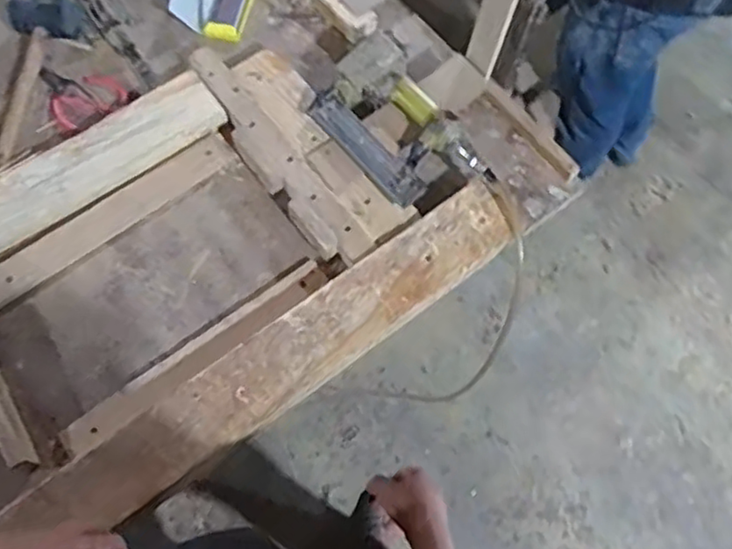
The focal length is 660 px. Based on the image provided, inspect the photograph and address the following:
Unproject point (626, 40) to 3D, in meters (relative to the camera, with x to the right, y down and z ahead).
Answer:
(0.431, -0.387, 1.105)

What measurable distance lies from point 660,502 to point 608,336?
381mm

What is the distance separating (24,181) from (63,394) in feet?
0.943

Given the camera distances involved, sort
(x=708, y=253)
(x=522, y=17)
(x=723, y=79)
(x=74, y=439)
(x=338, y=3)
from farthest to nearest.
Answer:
(x=723, y=79) → (x=708, y=253) → (x=522, y=17) → (x=338, y=3) → (x=74, y=439)

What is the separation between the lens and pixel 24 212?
0.874 metres

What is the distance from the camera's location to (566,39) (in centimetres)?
120.3

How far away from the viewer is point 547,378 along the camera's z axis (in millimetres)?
1487

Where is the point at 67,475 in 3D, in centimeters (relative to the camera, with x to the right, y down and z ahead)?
(-33.7, 22.7, 74.7)

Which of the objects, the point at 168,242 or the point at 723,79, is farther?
the point at 723,79

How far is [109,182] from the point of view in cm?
90.7

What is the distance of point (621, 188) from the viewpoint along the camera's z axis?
174.0 cm

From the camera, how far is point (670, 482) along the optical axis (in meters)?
1.497

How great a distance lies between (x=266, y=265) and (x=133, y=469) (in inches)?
11.99

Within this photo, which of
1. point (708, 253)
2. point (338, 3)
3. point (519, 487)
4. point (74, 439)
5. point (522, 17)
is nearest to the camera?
point (74, 439)

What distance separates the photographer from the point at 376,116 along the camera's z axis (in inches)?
37.28

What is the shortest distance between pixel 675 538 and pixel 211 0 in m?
1.418

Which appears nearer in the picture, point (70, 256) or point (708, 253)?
point (70, 256)

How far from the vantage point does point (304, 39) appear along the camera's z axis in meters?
1.045

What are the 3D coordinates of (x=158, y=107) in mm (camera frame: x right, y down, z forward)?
(-293, -235, 933)

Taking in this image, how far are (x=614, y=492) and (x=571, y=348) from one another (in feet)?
1.073

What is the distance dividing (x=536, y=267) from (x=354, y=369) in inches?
20.46

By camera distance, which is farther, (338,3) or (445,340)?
(445,340)

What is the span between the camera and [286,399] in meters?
0.800
